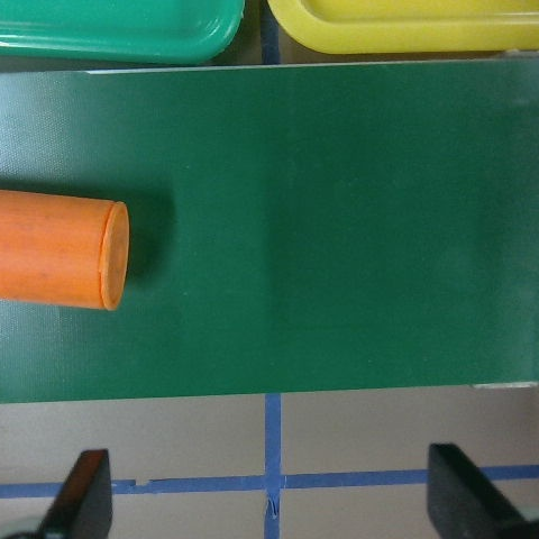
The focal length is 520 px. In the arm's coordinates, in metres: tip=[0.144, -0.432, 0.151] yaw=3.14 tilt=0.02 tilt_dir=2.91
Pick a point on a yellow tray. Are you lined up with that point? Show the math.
Yellow tray: pixel (335, 27)
Where the gripper would land: (248, 369)
Error right in the image ≈ 0.048 m
Error up in the image ≈ 0.164 m
Image right, in the arm's axes = (cos(yaw), sin(yaw)) = (cos(3.14), sin(3.14)) = (-1.000, 0.002)
Image up, in the arm's axes = (-sin(yaw), cos(yaw)) = (-0.002, -1.000)
Move = error right × image right + error up × image up = 0.048 × (-1.000, 0.002) + 0.164 × (-0.002, -1.000) = (-0.048, -0.164) m
Goal = tip + move = (0.144, -0.432) + (-0.048, -0.164) = (0.096, -0.596) m
Length of the move = √((-0.048)² + (-0.164)²) = 0.171 m
Lined up (within 0.02 m)? 0.171 ≥ 0.02, so no
